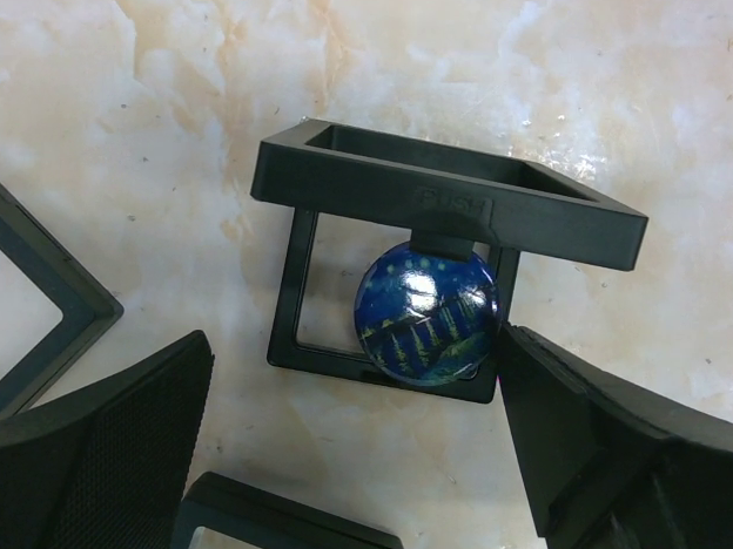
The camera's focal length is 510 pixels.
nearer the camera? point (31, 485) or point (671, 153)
Point (31, 485)
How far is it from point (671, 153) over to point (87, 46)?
Around 19 centimeters
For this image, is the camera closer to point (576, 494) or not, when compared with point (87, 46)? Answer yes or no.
Yes
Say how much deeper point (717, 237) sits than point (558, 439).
Around 6 centimeters
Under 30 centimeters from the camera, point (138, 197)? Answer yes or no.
Yes
